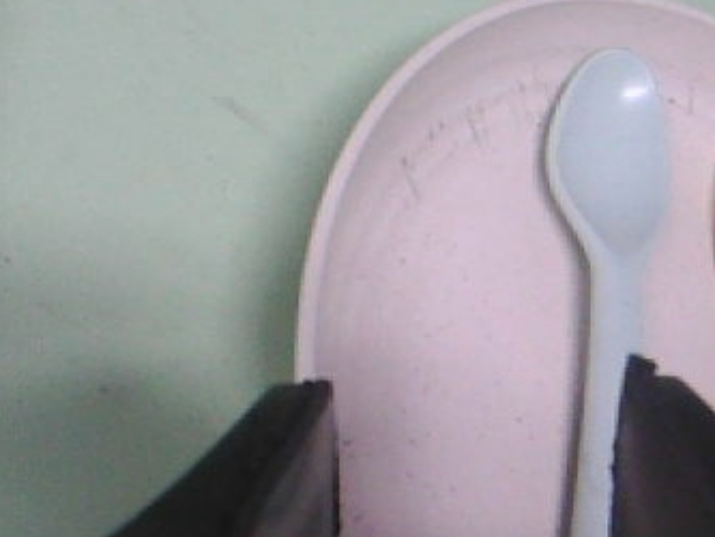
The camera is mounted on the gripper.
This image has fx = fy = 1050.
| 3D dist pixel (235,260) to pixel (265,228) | 0.009 m |
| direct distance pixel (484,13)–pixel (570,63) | 0.036 m |
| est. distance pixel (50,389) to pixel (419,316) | 0.071 m |
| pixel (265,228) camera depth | 0.207 m |
